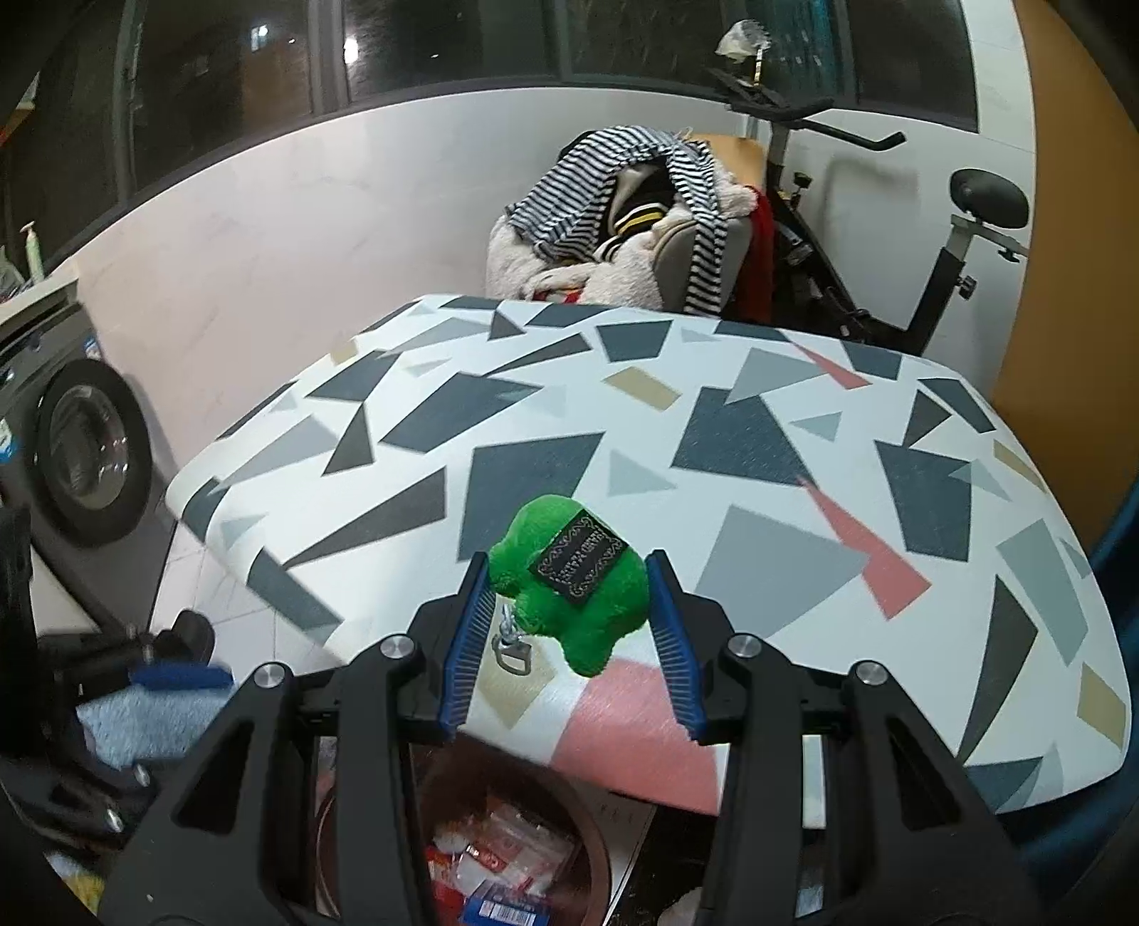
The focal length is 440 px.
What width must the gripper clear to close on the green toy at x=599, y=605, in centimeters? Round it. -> The estimated width of the green toy at x=599, y=605 is 4 centimeters.
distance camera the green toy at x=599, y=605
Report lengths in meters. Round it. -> Looking through the camera, the green toy at x=599, y=605 is about 0.11 meters away.
